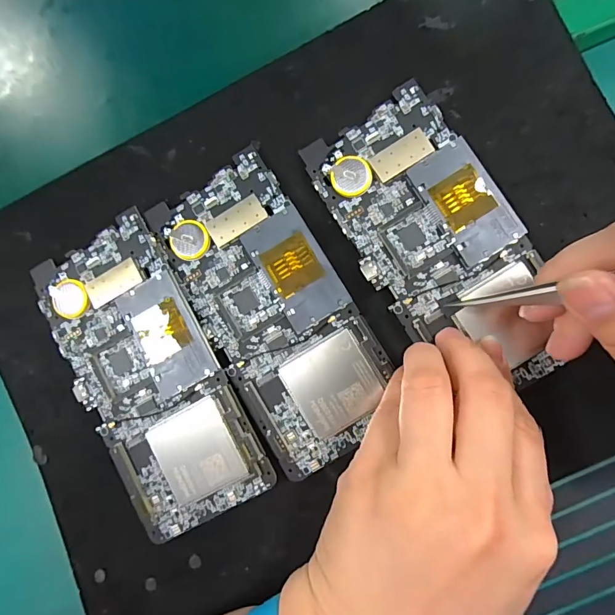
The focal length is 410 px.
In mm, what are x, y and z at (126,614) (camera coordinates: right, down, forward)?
(-91, 154, 203)

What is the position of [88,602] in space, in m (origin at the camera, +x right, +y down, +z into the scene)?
(-0.111, 0.150, 0.205)

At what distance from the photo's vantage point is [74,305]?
21.0 cm

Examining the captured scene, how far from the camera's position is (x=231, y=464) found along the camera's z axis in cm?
19.6

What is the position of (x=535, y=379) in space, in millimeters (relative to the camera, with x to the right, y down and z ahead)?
(108, 34, 193)

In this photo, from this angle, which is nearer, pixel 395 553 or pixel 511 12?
pixel 395 553

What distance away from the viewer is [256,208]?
0.671ft

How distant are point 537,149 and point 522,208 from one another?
0.031 metres

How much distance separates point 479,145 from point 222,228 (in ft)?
0.456

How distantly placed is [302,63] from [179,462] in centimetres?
21.2

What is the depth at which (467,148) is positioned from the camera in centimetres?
19.7

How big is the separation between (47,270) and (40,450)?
96 mm

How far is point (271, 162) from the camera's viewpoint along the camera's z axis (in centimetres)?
20.9

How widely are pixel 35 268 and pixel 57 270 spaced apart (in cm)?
1.2

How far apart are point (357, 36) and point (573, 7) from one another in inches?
4.81

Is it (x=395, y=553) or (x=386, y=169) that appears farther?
(x=386, y=169)

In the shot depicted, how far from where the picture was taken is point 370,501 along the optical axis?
14.5cm

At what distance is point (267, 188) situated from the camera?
0.681ft

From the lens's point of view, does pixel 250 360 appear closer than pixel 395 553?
No

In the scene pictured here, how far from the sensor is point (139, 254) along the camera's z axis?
0.208 meters

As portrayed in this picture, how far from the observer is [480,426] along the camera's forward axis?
143 mm
